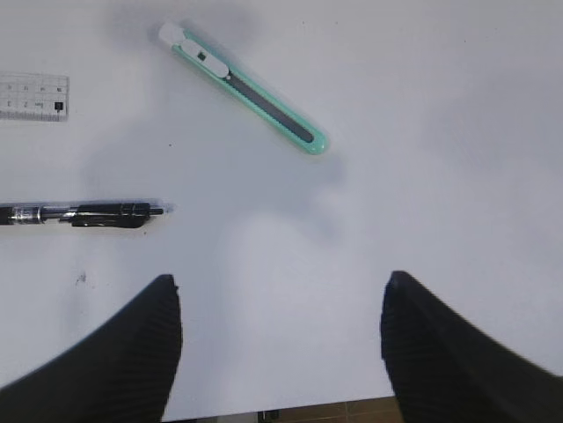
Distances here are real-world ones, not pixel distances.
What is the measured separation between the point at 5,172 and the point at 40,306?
8.9 cm

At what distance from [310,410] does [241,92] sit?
213 millimetres

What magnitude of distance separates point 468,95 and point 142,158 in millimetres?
219

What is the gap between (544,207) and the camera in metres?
0.29

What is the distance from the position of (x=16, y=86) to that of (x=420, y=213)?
276 millimetres

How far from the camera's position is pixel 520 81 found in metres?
0.29

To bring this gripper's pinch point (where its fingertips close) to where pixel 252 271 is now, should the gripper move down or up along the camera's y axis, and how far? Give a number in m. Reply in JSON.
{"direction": "down", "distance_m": 0.025}

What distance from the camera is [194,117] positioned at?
0.28m

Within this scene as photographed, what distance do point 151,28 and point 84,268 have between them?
162 mm

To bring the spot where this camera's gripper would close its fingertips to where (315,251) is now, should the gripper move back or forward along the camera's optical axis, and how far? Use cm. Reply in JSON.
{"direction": "forward", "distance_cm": 16.3}

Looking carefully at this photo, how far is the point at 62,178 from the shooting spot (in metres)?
0.28

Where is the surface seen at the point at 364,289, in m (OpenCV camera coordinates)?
(0.053, 0.062, 0.284)

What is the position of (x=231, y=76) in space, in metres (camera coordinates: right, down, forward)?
(-0.033, -0.076, 0.276)

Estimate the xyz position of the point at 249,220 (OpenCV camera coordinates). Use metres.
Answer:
(-0.022, 0.017, 0.284)

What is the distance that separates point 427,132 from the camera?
28.7 cm

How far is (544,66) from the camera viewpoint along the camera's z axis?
11.41 inches

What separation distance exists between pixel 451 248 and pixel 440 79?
112mm

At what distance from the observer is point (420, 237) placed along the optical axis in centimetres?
28.6

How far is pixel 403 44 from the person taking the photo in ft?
0.94

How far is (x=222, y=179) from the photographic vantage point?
0.28 m

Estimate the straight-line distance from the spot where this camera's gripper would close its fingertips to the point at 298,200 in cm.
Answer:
16.5

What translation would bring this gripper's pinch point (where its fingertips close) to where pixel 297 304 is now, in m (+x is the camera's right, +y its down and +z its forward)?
(0.011, 0.046, 0.162)
